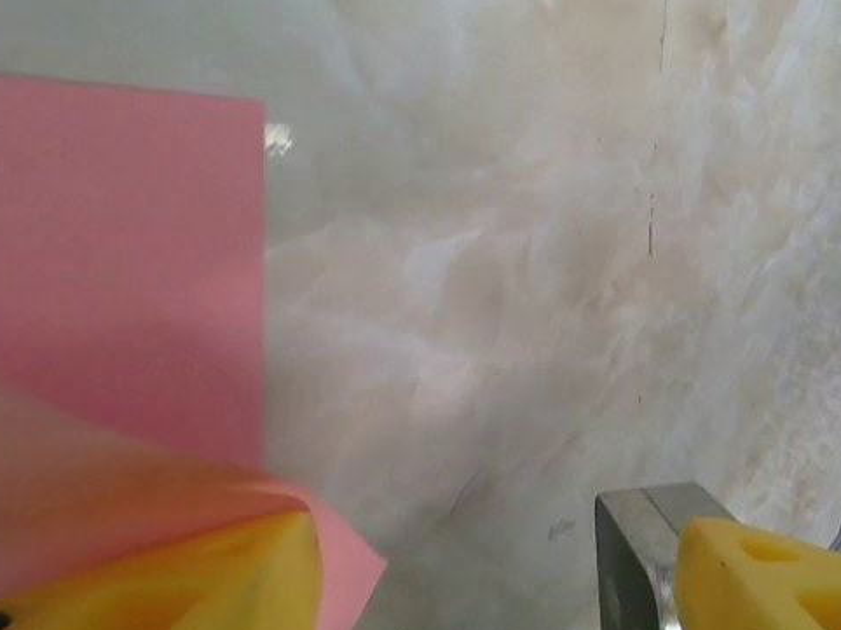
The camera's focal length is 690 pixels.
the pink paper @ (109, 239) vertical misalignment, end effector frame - Up: 40 millimeters.
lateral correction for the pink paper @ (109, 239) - Left: 51 millimeters.
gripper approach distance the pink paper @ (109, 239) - 14 millimeters.
